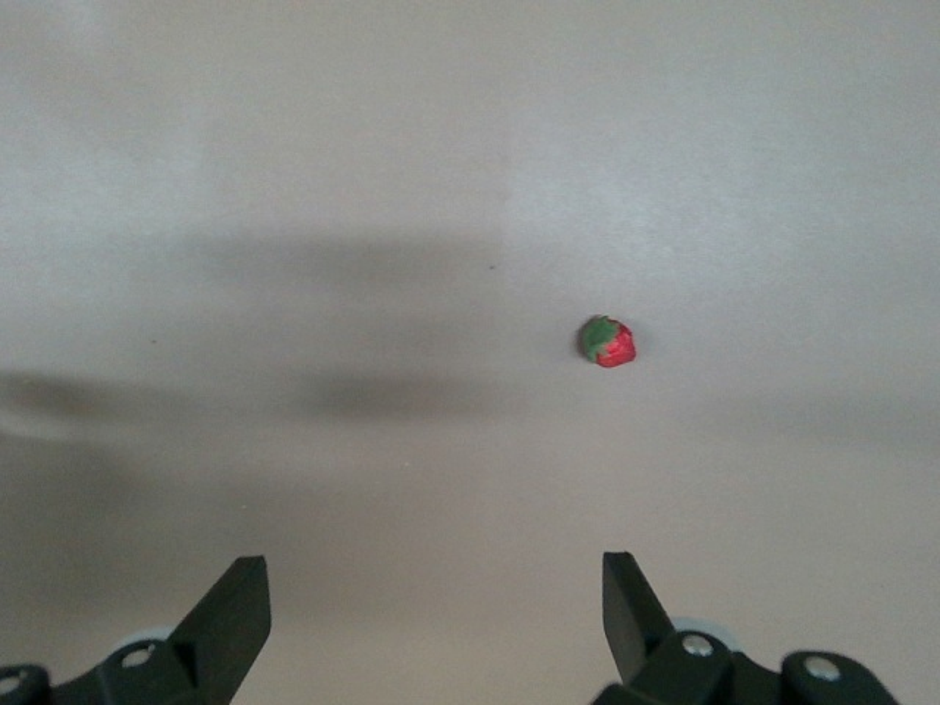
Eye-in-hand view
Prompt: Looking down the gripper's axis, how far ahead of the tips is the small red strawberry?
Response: Approximately 19.9 cm.

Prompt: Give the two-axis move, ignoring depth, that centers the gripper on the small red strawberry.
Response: Right 9.6 cm, up 4.7 cm.

